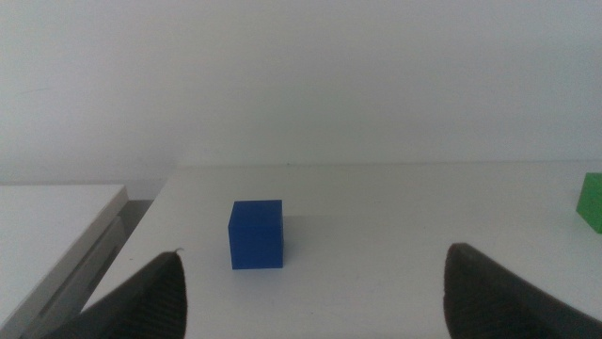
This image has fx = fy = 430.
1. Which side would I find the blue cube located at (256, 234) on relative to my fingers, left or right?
Left, as far as I can tell.
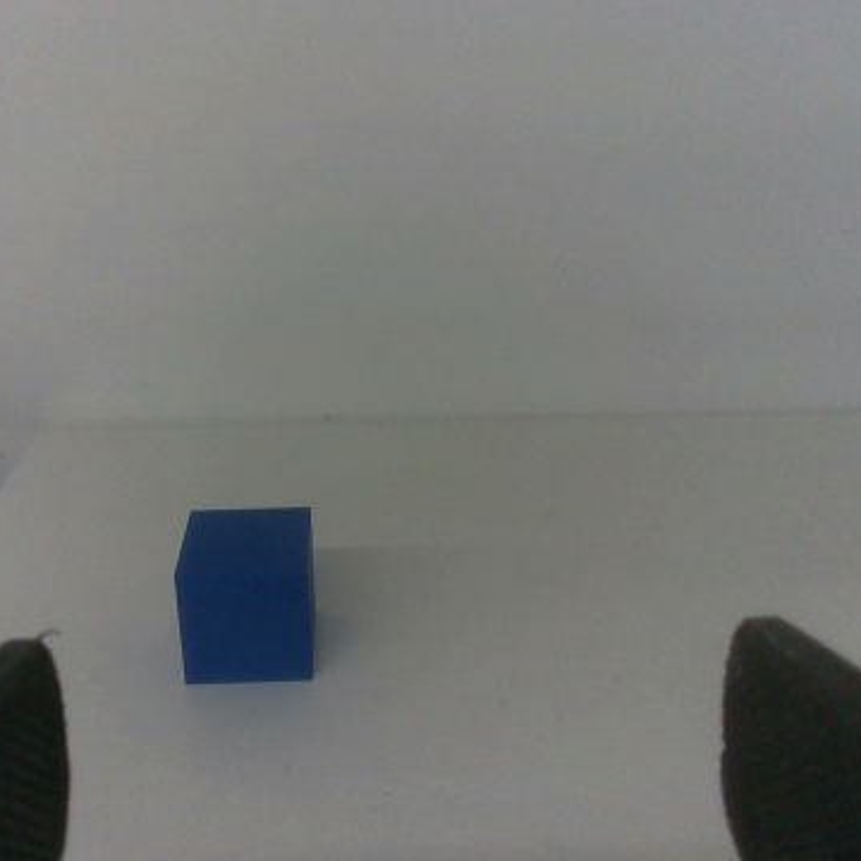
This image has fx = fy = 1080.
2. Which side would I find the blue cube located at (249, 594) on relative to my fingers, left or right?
Left, as far as I can tell.
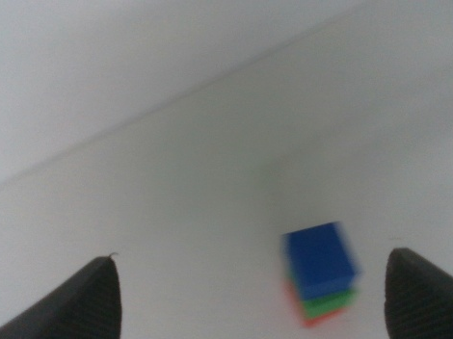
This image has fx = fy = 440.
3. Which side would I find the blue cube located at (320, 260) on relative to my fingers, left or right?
Right, as far as I can tell.
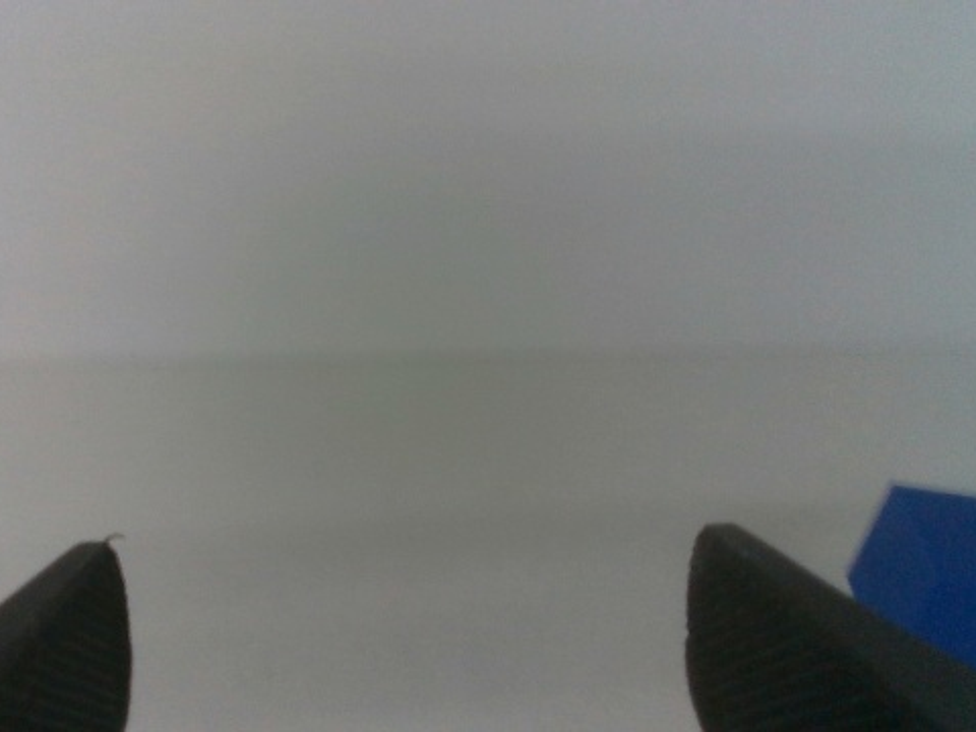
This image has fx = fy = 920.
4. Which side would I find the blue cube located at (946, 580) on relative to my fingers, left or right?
Right, as far as I can tell.
